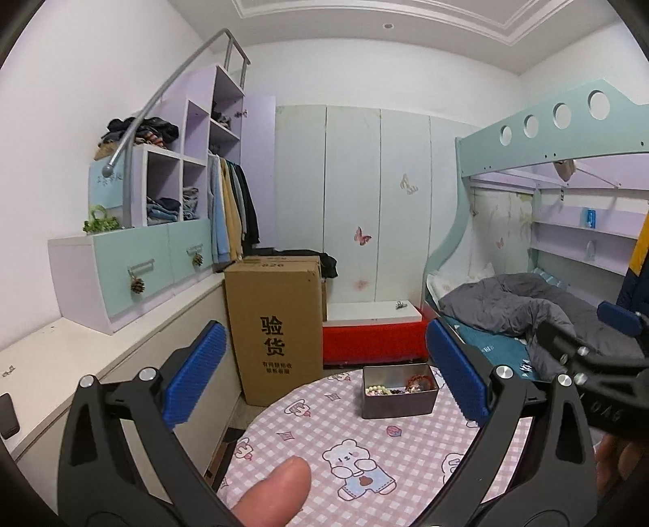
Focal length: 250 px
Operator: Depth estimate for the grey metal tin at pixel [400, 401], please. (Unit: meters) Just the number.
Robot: 0.39
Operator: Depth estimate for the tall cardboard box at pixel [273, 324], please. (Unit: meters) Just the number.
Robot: 1.13
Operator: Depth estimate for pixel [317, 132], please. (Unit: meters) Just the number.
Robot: 1.65
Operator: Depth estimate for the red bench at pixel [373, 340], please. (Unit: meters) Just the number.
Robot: 1.53
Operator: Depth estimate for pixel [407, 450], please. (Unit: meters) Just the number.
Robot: 0.31
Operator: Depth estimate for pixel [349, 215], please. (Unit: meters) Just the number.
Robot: 1.76
